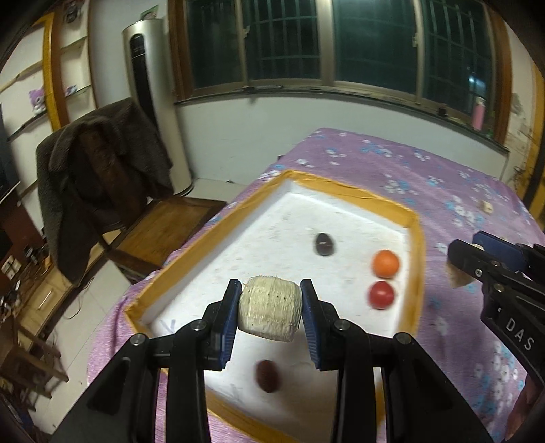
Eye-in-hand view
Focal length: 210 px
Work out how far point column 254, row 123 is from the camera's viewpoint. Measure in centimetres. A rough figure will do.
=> about 137 cm
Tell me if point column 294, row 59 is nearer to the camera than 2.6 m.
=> yes
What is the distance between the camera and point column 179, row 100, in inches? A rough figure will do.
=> about 58 in
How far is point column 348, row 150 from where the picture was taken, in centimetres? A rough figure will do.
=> about 50 cm
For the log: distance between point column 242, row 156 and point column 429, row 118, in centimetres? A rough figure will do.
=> about 139 cm
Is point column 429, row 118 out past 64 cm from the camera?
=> yes
